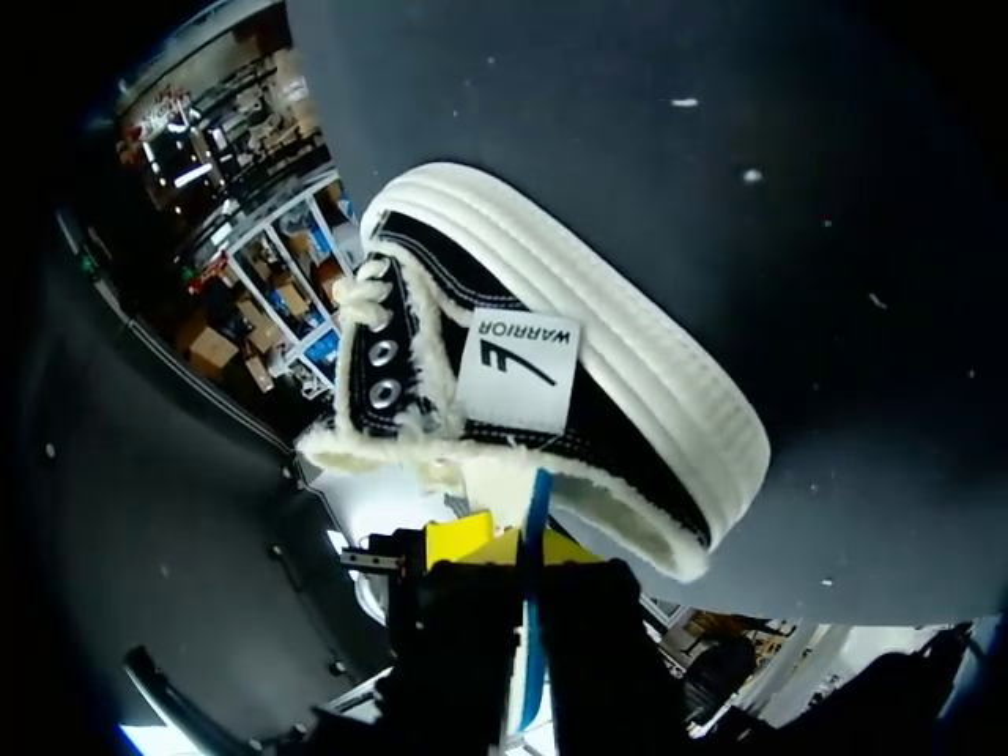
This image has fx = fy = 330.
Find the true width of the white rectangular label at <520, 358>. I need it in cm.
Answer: approx. 3.4 centimetres
